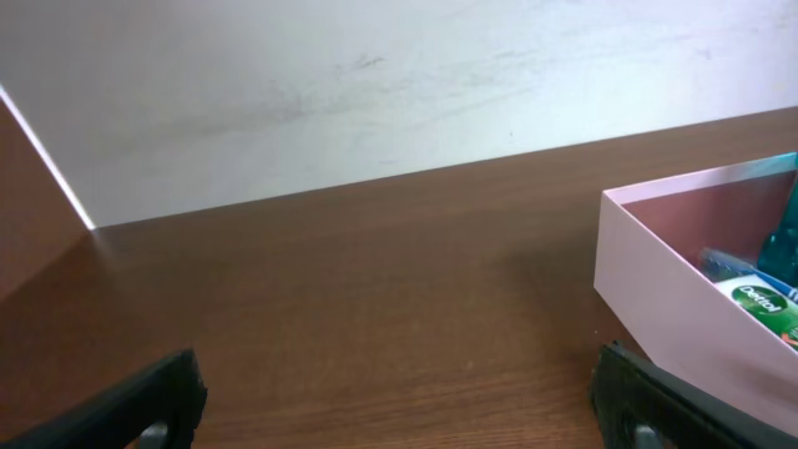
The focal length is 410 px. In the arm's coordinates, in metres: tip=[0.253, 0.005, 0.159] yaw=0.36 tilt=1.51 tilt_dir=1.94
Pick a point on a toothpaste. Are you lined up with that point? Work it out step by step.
Toothpaste: at (768, 306)
Going straight down, the gripper lands: below the picture
Gap right in the picture ≈ 0.217 m
Gap up in the picture ≈ 0.132 m
Picture right, in the arm's axes = (cos(yaw), sin(yaw)) = (cos(0.36), sin(0.36)) = (0.936, 0.352)
Picture up, in the arm's axes = (-sin(yaw), cos(yaw)) = (-0.352, 0.936)
Move = gap right × picture right + gap up × picture up = 0.217 × (0.936, 0.352) + 0.132 × (-0.352, 0.936) = (0.157, 0.200) m
Target = tip + move = (0.253, 0.005) + (0.157, 0.200) = (0.410, 0.205) m
Length of the move = √(0.157² + 0.200²) = 0.254 m
Lined up (within 0.02 m)? 0.254 ≥ 0.02, so no
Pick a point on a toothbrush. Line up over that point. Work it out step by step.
Toothbrush: at (713, 256)
Going straight down, the gripper lands: below the picture
Gap right in the picture ≈ 0.231 m
Gap up in the picture ≈ 0.203 m
Picture right, in the arm's axes = (cos(yaw), sin(yaw)) = (cos(0.36), sin(0.36)) = (0.936, 0.352)
Picture up, in the arm's axes = (-sin(yaw), cos(yaw)) = (-0.352, 0.936)
Move = gap right × picture right + gap up × picture up = 0.231 × (0.936, 0.352) + 0.203 × (-0.352, 0.936) = (0.145, 0.271) m
Target = tip + move = (0.253, 0.005) + (0.145, 0.271) = (0.398, 0.276) m
Length of the move = √(0.145² + 0.271²) = 0.307 m
Lined up before the move (within 0.02 m)? 0.307 ≥ 0.02, so no
